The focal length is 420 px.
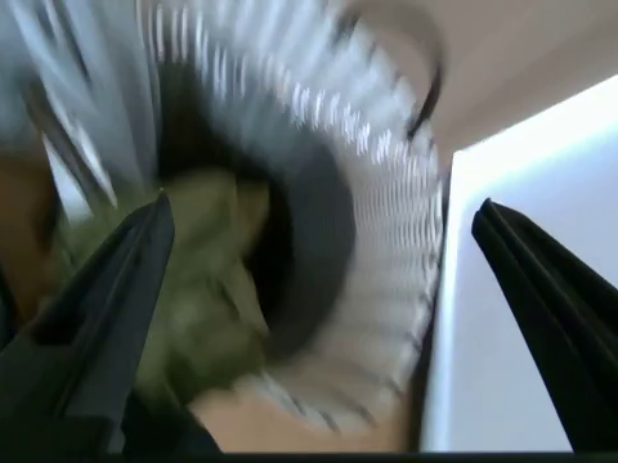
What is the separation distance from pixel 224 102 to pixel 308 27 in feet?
0.640

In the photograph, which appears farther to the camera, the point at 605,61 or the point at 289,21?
the point at 605,61

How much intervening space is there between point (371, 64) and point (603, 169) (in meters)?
0.515

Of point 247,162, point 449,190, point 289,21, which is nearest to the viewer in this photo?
point 289,21

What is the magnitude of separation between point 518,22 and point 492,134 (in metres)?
0.253

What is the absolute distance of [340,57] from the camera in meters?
0.469

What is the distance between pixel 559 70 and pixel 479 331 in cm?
50.7

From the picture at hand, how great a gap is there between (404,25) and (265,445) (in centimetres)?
78.7

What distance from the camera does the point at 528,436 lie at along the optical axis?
0.683 metres

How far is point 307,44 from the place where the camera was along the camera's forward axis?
0.483 metres

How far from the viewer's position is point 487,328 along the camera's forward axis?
2.625 ft

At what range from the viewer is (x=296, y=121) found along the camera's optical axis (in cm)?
58.2

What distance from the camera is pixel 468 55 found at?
2.686ft

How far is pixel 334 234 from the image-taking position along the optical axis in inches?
23.27

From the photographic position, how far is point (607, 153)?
2.358ft

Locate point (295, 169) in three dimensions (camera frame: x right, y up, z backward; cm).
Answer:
(-2.1, 9.6, -64.1)

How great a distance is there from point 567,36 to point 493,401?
2.130 feet

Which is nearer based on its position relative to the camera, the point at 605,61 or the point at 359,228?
the point at 359,228

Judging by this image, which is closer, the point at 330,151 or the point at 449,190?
the point at 330,151

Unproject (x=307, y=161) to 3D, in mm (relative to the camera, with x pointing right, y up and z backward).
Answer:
(-3, 103, -611)

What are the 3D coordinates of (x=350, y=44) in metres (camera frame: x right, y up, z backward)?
(0.044, 0.201, -0.448)

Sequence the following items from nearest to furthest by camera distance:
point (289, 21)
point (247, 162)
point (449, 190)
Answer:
point (289, 21) → point (247, 162) → point (449, 190)

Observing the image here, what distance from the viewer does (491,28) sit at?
2.475 feet
